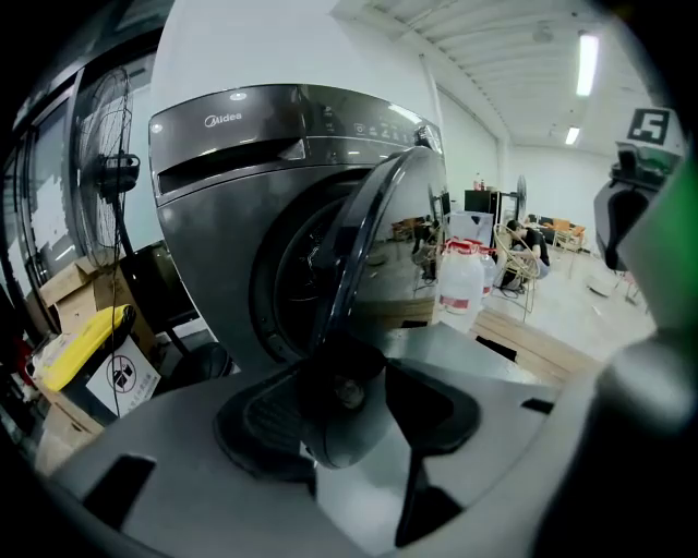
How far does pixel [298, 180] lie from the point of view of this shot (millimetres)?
195 millimetres
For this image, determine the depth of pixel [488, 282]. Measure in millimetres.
1018 millimetres
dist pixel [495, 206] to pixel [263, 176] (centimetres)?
278.6 centimetres
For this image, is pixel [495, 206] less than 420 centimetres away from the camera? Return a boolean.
true
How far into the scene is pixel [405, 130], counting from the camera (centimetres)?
24.6 centimetres
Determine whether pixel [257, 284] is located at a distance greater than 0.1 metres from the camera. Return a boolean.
true
